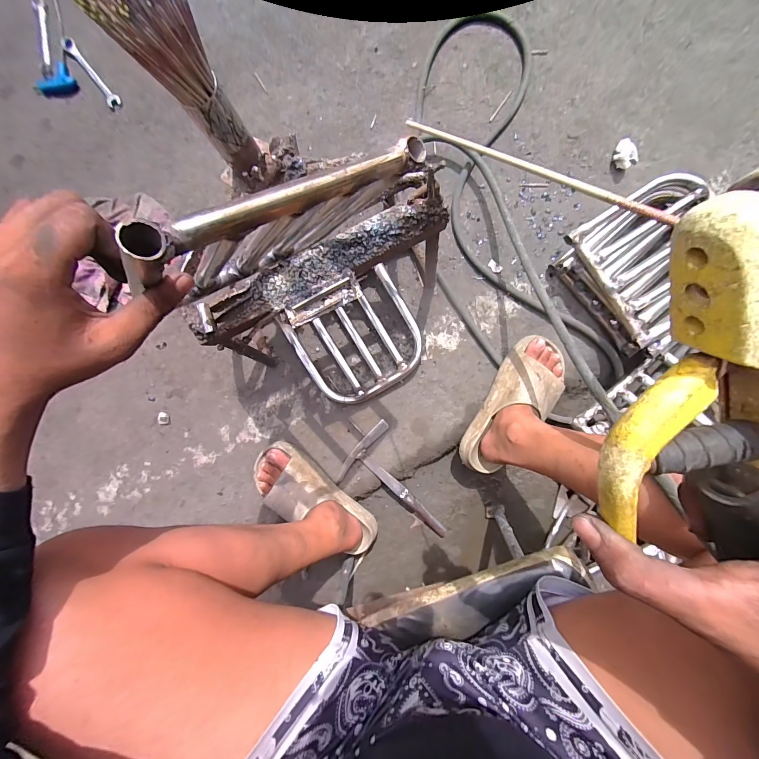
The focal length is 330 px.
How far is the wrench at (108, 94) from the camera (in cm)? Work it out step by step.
Opposite edges: (62, 39), (119, 109)
True span parallel to the image plane: about 19.9 cm
Apparent span = sqrt((119 - 62)^2 + (109 - 39)^2) = 90 px
Depth = focal length * true span / apparent span = 330 * 19.9 / 90 = 73.0 cm
